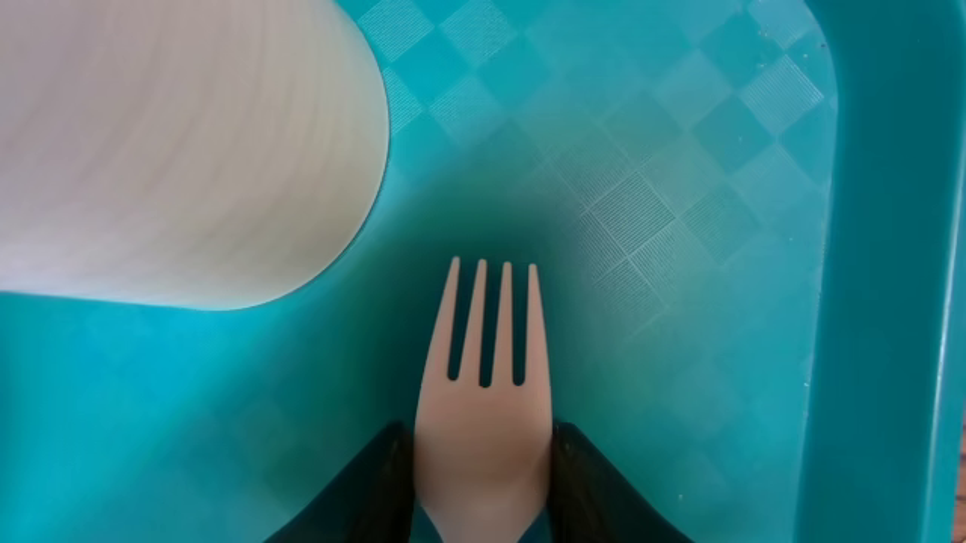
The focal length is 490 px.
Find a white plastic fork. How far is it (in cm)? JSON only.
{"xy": [485, 427], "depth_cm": 8.6}
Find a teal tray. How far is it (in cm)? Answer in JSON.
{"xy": [622, 128], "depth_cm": 9.9}
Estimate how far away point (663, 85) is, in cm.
9.9
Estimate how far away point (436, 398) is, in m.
0.087
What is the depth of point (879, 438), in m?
0.087
